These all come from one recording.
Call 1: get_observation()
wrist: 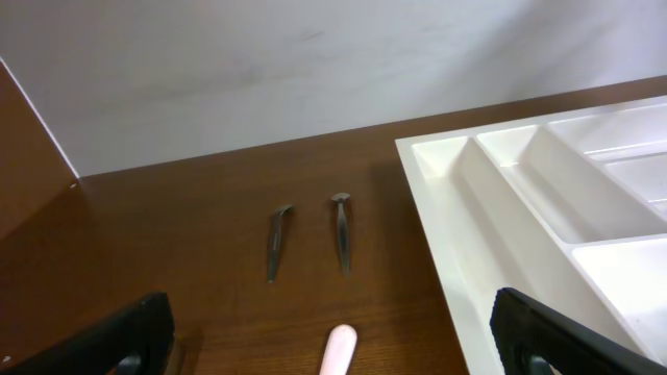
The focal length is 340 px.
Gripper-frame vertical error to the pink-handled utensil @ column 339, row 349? The pink-handled utensil @ column 339, row 349 is 0.148 meters down.
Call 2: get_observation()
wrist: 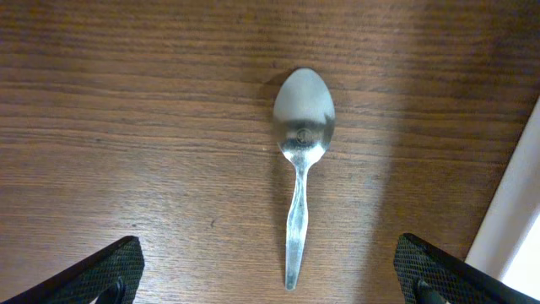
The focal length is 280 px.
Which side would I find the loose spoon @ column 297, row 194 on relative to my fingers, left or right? Right, that's it.
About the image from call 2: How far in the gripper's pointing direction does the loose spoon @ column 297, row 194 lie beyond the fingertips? Roughly 0.049 meters ahead of the tips.
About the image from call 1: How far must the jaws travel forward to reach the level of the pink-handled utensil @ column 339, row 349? Approximately 0.103 meters.
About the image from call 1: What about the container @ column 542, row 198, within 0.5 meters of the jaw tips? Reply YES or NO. YES
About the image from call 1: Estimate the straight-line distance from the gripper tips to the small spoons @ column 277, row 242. About 0.295 meters.
